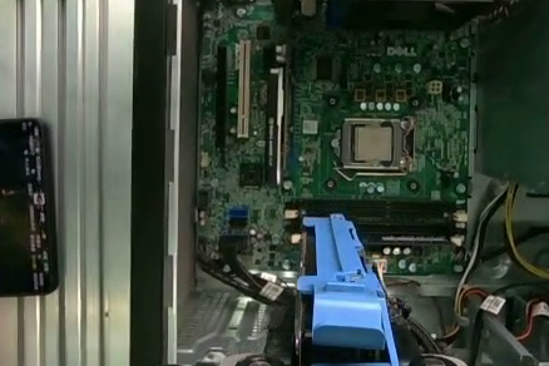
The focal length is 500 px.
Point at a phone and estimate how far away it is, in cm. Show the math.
Position in the image: (8, 178)
Endpoints: (3, 121), (15, 294)
Span in the image = sqrt((15 - 3)^2 + (294 - 121)^2) = 173 px
Actual span ≈ 16.3 cm
Depth = focal length * actual span / span in the image = 500 * 16.3 / 173 = 47.1 cm
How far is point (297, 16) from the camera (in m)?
0.447
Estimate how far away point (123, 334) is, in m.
0.471
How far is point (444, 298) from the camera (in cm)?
46.3
